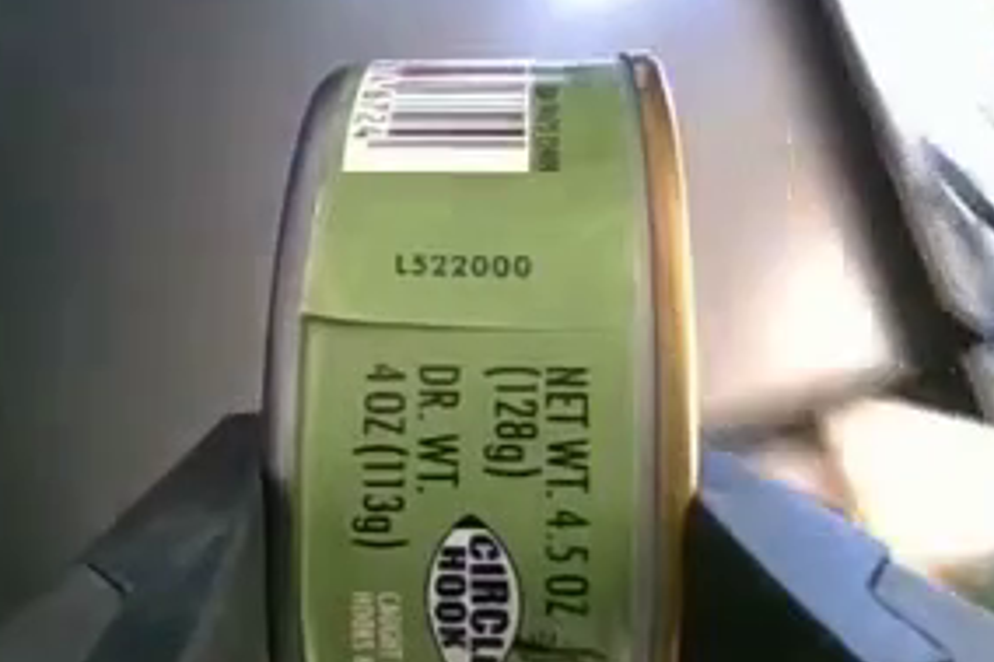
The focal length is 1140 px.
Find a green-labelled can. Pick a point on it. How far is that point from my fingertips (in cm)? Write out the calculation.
Where the fingertips would meet: pixel (464, 468), depth ≈ 10.9 cm
Green-labelled can: pixel (474, 397), depth ≈ 8.6 cm
Ahead = object depth - fingertip depth = 8.6 - 10.9 = -2.3 cm
Right of the fingertips ≈ -0.1 cm
Down from the fingertips ≈ -0.9 cm
Total distance = sqrt(ahead^2 + right^2 + down^2) = sqrt((-2.3)^2 + (-0.1)^2 + (-0.9)^2) = 2.5 cm
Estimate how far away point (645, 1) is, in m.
0.426
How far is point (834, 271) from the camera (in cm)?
43.4
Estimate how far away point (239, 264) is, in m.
0.229
